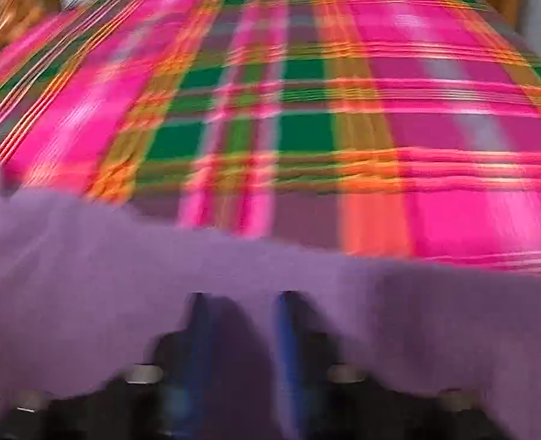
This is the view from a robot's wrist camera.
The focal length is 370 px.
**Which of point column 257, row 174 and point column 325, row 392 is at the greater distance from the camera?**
Point column 257, row 174 is further away.

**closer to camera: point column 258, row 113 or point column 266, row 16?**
It's point column 258, row 113.

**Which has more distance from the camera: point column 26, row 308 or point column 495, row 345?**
I'd go with point column 26, row 308.

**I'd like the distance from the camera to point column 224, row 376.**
It's 4.6 inches away.

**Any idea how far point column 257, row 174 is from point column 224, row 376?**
It's about 4.3 inches.

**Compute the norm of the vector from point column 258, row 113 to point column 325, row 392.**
Roughly 7.5 inches.

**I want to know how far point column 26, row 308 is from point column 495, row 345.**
Around 7.7 inches, point to point.

